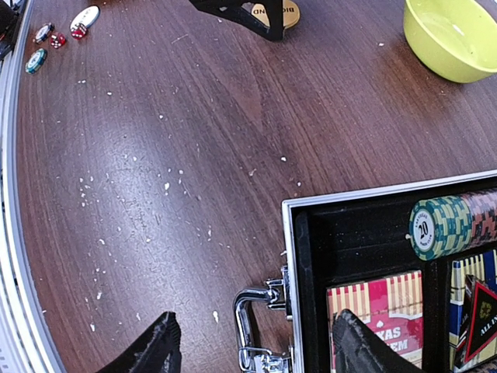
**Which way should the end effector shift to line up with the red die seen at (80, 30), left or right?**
left

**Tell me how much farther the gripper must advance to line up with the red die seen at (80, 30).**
around 24.2 cm

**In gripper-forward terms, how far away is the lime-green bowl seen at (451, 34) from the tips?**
around 17.3 cm

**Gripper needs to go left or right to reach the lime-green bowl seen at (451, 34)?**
right

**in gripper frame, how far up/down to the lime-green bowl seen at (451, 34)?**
up 15.4 cm

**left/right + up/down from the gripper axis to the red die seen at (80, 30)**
left 22.3 cm and up 16.8 cm

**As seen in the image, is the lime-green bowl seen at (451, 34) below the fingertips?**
no

